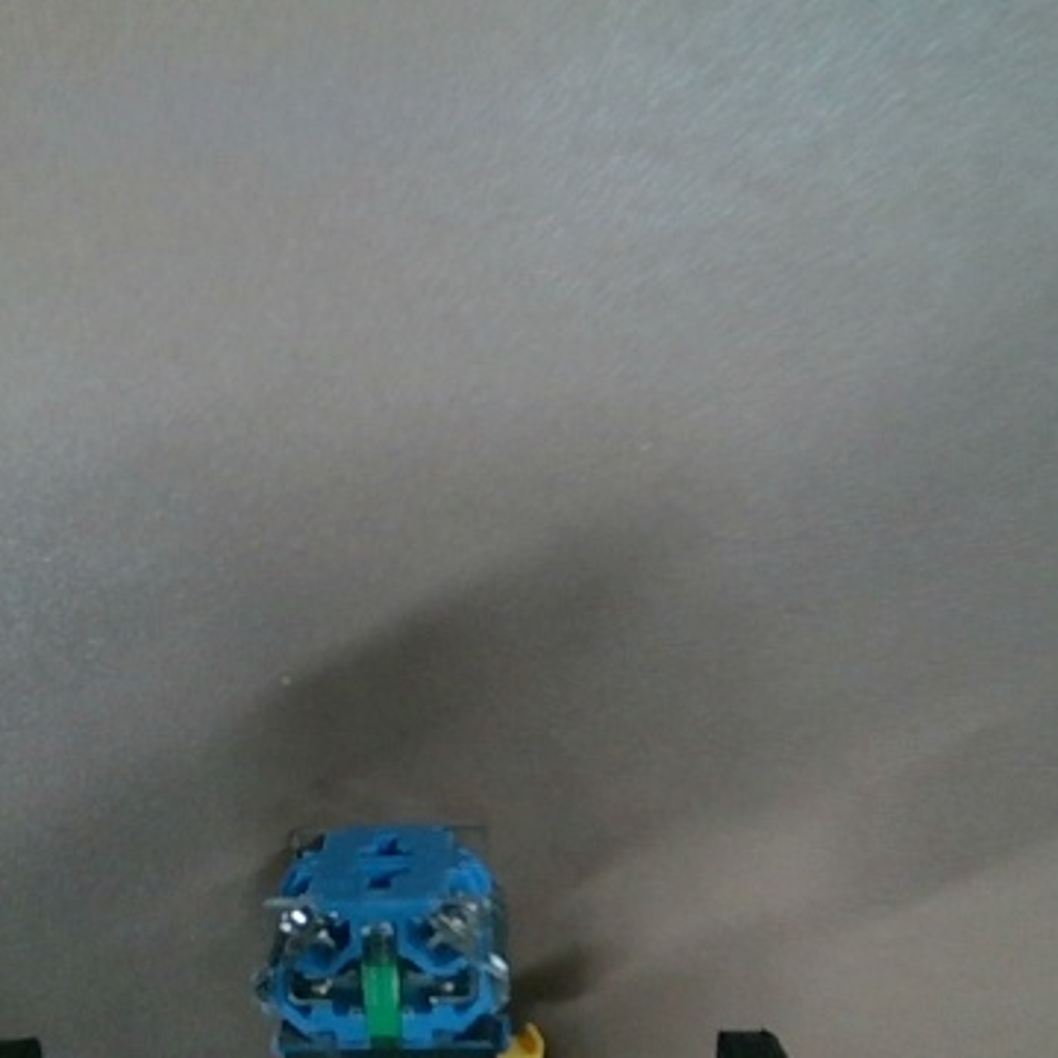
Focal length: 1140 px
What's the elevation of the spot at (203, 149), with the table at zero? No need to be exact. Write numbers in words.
Zero millimetres.
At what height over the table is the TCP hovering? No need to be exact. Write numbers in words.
Thirty-two millimetres.
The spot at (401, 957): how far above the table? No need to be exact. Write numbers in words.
Twenty-seven millimetres.
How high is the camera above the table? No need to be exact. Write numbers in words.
One hundred seventy-four millimetres.
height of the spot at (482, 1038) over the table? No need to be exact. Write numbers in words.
Twenty-eight millimetres.
